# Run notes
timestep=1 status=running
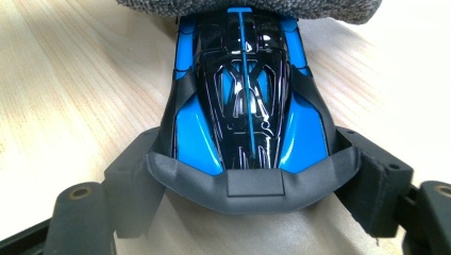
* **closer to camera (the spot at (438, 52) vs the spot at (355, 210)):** the spot at (355, 210)
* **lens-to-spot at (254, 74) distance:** 0.081 m
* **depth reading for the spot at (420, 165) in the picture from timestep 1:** 0.106 m
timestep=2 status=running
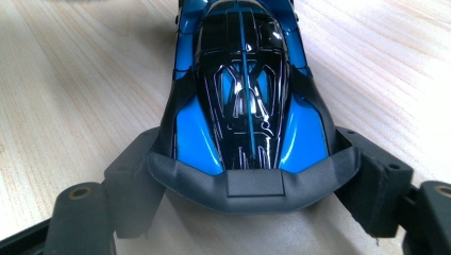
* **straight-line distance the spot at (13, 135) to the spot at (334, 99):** 0.168 m
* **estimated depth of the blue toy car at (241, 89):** 0.080 m
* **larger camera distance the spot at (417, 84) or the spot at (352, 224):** the spot at (417, 84)
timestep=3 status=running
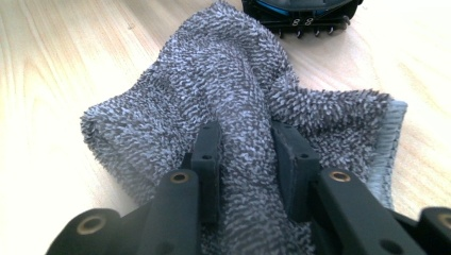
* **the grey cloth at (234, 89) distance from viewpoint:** 0.098 m
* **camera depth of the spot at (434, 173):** 0.102 m
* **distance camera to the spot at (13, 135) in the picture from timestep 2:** 0.116 m
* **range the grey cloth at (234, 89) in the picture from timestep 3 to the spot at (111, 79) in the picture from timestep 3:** 0.098 m
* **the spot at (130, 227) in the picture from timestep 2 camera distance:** 0.067 m
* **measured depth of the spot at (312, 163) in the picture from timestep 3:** 0.071 m
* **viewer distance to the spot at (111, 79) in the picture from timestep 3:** 0.153 m
